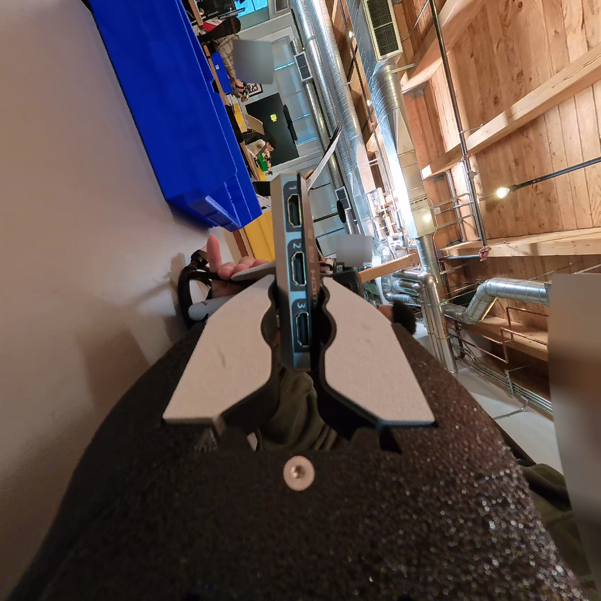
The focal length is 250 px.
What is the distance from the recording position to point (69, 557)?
0.041 metres

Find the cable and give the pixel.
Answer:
(188,286)

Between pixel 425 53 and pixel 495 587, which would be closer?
pixel 495 587

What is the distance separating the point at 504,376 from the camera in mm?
3335

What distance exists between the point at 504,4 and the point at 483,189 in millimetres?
1693

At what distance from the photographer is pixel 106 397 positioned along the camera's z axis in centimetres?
15.1

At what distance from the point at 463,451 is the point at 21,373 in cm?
17.3

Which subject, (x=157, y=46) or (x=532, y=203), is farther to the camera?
(x=532, y=203)

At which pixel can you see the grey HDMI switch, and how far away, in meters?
(294, 276), 0.110 meters

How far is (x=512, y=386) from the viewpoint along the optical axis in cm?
317.3

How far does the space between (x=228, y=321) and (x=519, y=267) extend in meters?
4.203

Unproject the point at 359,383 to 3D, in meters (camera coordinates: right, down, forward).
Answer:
(0.017, 0.024, 0.071)

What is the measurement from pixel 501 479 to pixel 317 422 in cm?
36.3

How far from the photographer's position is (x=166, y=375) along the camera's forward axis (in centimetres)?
7.3

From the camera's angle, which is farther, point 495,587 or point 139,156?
point 139,156

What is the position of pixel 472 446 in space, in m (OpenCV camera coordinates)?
(0.039, 0.033, 0.057)

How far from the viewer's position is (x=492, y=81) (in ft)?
8.873

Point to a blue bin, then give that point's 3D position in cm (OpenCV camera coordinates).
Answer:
[169, 114], at (-16.3, -23.1, 31.3)

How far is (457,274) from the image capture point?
4.228 m

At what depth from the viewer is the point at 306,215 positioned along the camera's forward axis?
0.111 m
